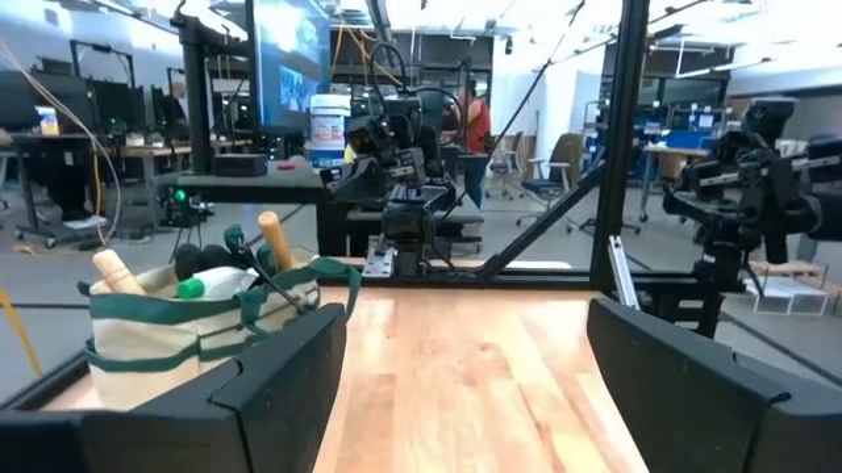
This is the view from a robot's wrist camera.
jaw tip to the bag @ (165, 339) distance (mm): 281
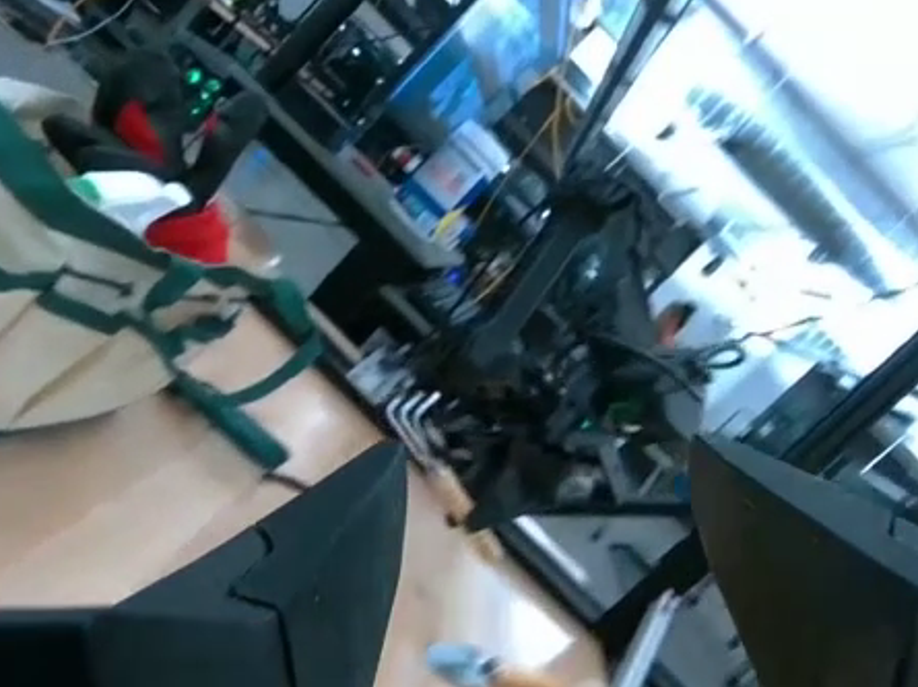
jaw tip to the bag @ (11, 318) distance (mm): 268
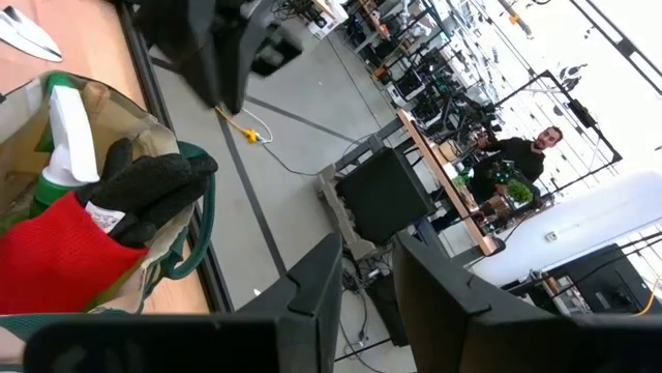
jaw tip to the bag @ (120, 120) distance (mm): 255
